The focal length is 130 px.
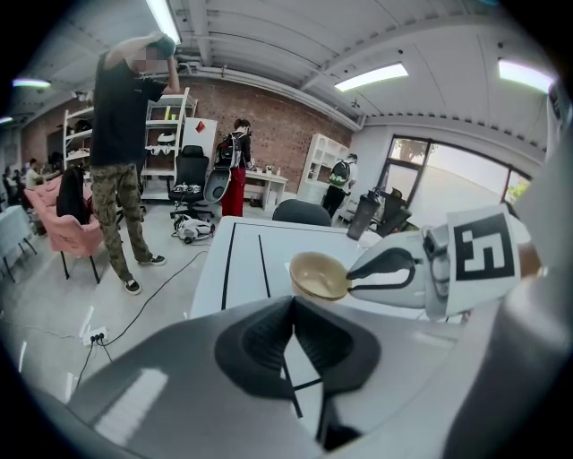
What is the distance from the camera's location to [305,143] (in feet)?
9.701

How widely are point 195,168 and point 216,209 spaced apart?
2.723 feet

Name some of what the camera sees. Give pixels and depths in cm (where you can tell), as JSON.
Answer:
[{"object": "bowl", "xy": [318, 275], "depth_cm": 27.5}, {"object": "person", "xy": [126, 135]}]

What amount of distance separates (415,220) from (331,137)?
112.91 inches

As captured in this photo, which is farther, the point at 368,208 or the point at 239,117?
the point at 239,117

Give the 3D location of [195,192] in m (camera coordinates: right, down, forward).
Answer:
(-1.209, -0.460, 1.482)

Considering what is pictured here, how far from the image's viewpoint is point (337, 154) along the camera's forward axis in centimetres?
311.8

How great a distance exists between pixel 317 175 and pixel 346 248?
3.117m

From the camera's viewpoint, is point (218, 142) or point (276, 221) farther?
point (218, 142)

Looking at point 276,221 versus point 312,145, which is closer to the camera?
point 276,221

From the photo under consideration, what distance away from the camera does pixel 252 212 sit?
259.4cm

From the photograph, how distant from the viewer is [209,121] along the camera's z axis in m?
1.587

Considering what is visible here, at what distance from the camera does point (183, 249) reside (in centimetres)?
122.9

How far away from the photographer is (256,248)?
335mm

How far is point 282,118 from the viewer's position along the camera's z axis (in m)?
2.493

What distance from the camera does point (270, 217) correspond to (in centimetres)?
258.9

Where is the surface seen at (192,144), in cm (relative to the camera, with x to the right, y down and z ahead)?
(-153.1, -131.0, 164.3)

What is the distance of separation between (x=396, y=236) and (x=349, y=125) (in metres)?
3.997
